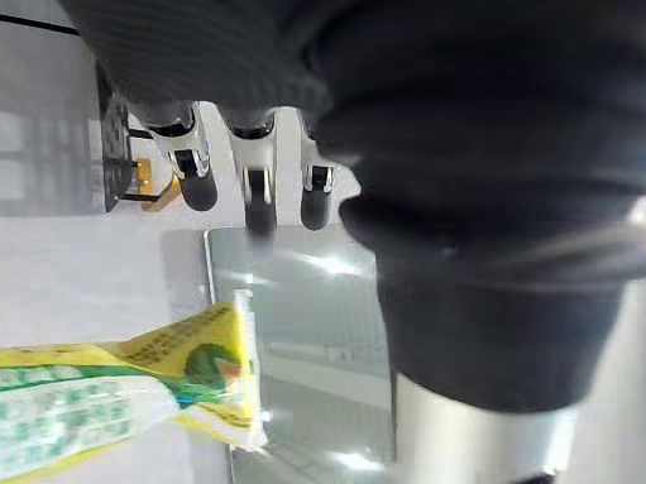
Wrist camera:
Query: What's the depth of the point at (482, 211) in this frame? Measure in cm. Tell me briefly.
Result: 6.7cm or so.
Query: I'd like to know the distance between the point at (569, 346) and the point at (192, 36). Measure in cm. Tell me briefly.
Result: Just about 8.6cm.
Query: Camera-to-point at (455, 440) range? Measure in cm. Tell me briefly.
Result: About 7.2cm from the camera.
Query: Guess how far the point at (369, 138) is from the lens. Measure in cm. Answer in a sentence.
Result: The camera is 6.6cm from the point at (369, 138).
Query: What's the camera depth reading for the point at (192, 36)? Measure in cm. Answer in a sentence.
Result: I'd estimate 7.2cm.
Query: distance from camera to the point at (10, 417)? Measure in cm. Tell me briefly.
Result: 7.2cm from the camera.
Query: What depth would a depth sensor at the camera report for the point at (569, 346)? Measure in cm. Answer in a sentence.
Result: It's about 6.5cm away.
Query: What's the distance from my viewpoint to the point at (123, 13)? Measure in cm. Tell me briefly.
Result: Estimated at 6.8cm.
